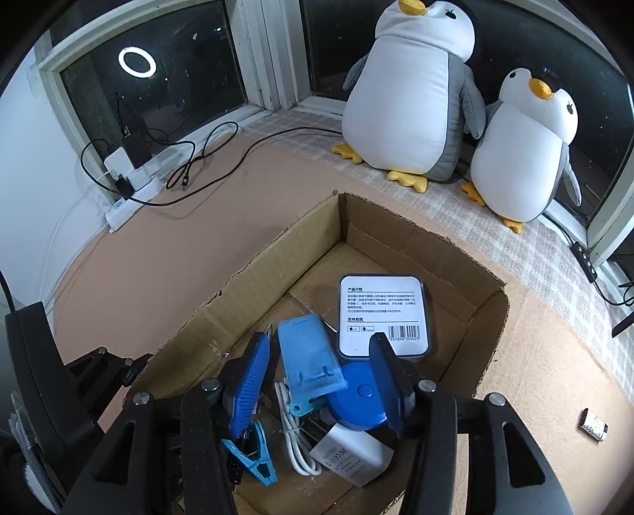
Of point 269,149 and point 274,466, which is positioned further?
point 269,149

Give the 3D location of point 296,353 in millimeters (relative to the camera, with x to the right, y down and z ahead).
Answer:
(-16, 58, 174)

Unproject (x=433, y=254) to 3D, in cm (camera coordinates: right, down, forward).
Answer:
(9.1, -1.6, 17.9)

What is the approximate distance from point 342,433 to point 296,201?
25.3cm

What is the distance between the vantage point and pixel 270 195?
0.303 meters

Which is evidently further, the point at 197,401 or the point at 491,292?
the point at 491,292

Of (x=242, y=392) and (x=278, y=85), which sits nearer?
(x=242, y=392)

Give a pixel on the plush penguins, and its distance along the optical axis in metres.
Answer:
(420, 91), 0.203 metres

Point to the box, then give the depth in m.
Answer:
[420,233], 0.176 m

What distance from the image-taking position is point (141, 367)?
0.147 metres

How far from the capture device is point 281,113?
46.5 cm

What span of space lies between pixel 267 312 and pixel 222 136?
1.370 ft

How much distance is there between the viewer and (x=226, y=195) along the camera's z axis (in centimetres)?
31.5

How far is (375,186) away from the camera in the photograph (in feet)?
0.978

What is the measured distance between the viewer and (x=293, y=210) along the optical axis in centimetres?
28.4

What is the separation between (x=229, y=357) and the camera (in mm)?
195

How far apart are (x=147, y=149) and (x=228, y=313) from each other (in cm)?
37.2

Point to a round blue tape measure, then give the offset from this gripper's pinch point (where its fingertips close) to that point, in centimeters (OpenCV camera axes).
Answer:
(363, 400), offset (2.8, 4.5, 1.3)

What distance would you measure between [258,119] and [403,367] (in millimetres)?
567

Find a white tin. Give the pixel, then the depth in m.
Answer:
(383,317), 0.172 m

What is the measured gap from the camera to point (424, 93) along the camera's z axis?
0.203 meters
